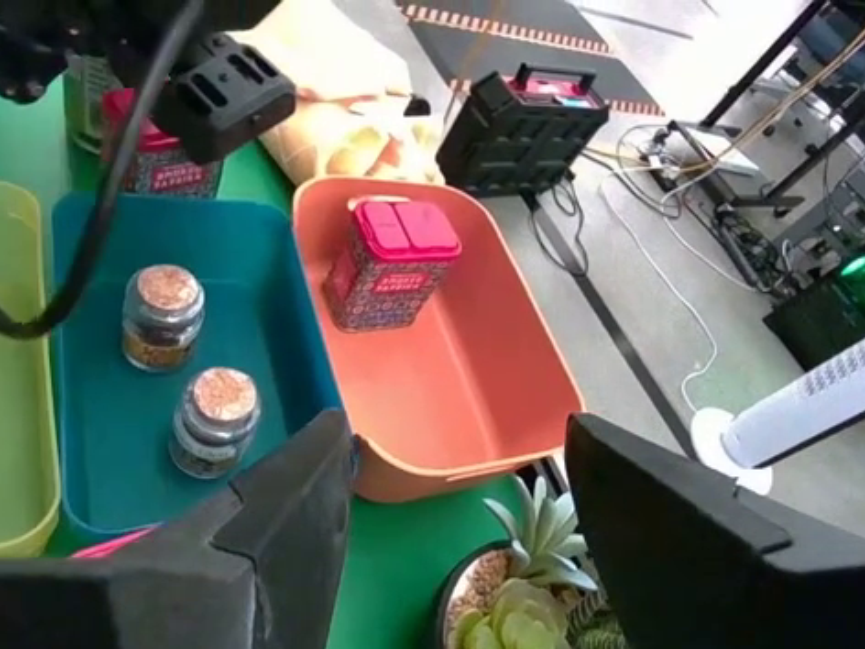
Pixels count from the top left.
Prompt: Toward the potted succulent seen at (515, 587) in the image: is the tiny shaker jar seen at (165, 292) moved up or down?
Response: Down

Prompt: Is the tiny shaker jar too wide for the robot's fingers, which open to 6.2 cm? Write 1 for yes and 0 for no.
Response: 0

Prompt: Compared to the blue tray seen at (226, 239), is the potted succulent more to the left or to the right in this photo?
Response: Right

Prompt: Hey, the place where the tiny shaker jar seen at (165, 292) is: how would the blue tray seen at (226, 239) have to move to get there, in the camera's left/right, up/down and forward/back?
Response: Left by 1.0 cm, down by 3.7 cm and back by 6.5 cm

